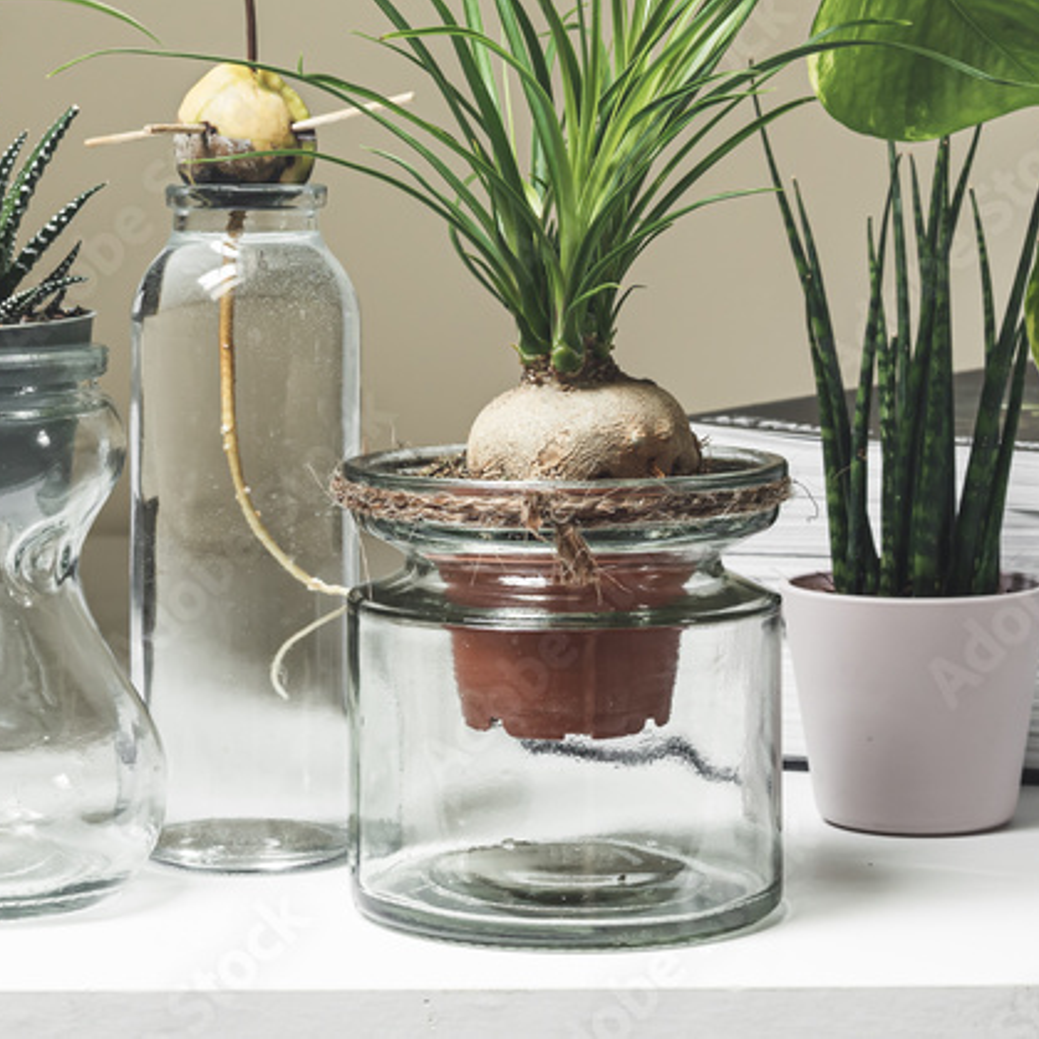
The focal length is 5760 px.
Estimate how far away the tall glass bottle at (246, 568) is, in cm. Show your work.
Endpoints: (246, 186), (246, 872)
True size ≈ 25.2 cm
Size in pixels = 872 - 186 = 686 px
Depth = focal length · true size / size in pixels = 5760 · 25.2 / 686 = 211.6 cm
